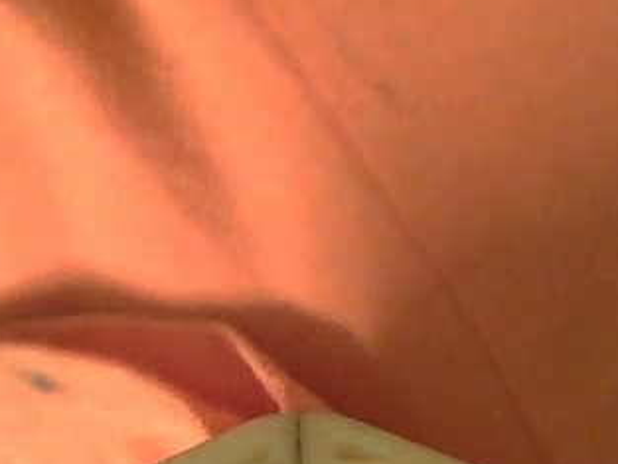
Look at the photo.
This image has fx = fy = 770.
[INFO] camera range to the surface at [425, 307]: 101 mm
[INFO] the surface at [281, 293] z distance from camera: 108 mm
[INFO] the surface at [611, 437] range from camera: 94 mm
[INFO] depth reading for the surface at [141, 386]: 114 mm
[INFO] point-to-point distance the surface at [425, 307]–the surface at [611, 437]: 26 mm
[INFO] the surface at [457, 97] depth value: 95 mm
